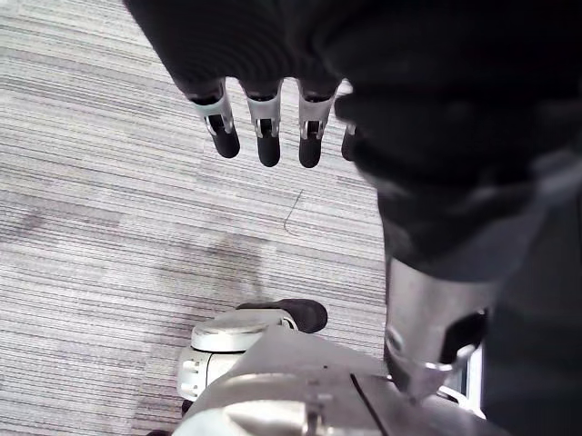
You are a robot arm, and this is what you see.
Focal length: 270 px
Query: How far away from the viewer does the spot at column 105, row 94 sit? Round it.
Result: Approx. 58 centimetres.
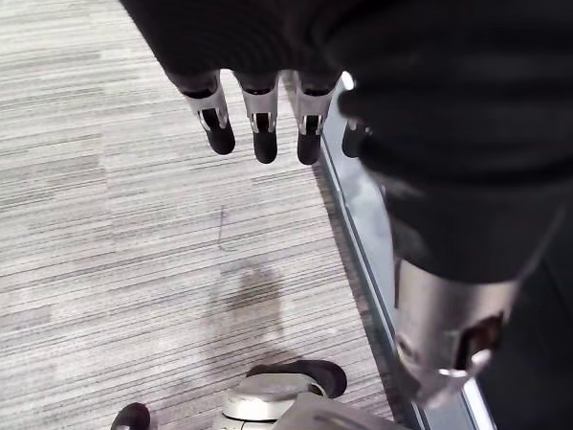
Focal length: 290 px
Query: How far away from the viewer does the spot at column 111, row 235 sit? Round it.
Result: Approx. 60 centimetres.
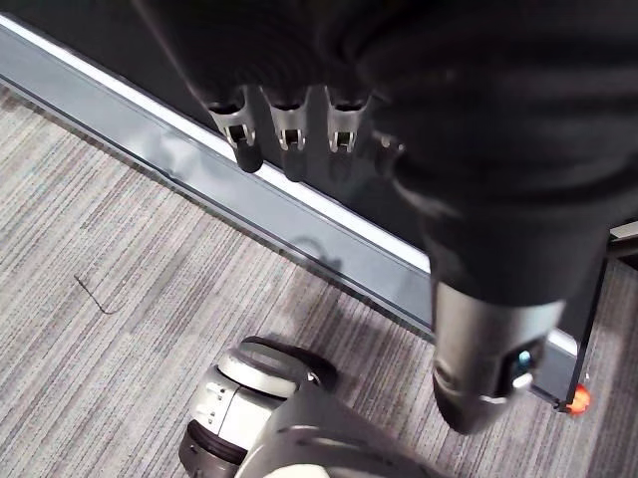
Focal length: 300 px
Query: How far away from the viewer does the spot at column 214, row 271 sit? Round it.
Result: Approx. 56 centimetres.
